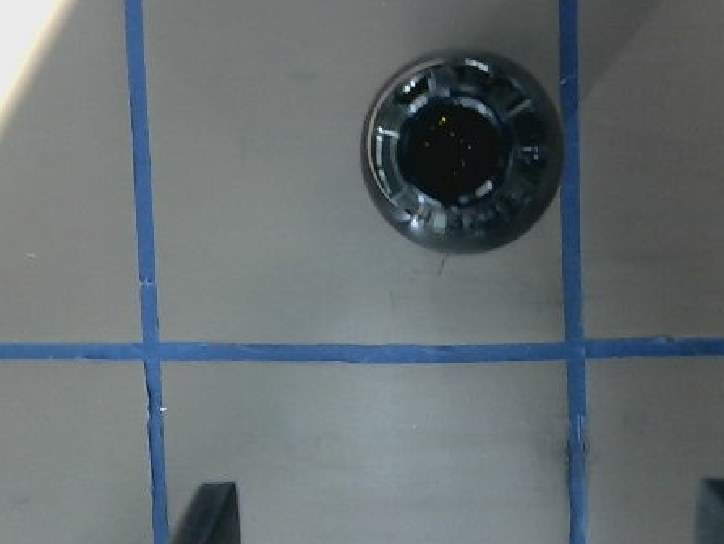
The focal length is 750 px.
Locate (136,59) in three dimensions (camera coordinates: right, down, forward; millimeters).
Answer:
(-127, -120, 424)

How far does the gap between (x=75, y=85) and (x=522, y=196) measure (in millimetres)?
292

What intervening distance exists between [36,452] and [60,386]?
4.4 centimetres

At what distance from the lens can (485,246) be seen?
0.872ft

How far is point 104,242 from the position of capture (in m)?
0.442

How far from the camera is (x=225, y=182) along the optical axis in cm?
42.6

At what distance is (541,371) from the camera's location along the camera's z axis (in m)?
0.415

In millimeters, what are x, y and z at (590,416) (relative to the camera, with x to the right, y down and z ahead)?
(127, 80, 415)

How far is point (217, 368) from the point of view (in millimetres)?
443

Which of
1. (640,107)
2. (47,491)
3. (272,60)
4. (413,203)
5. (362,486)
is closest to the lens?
(413,203)

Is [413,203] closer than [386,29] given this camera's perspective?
Yes

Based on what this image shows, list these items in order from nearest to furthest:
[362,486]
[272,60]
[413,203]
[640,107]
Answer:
[413,203] < [640,107] < [272,60] < [362,486]

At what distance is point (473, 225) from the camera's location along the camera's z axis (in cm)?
26.0

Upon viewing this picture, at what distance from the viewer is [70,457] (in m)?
0.464

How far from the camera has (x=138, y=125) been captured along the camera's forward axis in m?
0.429

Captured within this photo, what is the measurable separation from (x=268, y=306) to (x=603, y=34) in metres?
0.237

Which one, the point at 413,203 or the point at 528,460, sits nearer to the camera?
the point at 413,203

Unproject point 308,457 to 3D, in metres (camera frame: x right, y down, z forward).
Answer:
(-0.030, 0.107, 0.442)

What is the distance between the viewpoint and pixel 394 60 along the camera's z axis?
1.321ft

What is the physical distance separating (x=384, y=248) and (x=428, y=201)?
0.526ft

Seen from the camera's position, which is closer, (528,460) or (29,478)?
(528,460)

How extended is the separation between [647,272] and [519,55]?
0.137m

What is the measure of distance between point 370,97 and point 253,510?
248 millimetres
